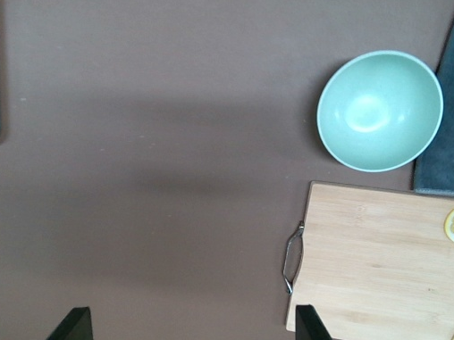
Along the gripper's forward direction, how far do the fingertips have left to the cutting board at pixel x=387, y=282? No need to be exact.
30 cm
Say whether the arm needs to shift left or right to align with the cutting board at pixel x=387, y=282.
right
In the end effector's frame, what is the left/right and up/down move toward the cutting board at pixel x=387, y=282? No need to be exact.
25 cm to the right / 11 cm down
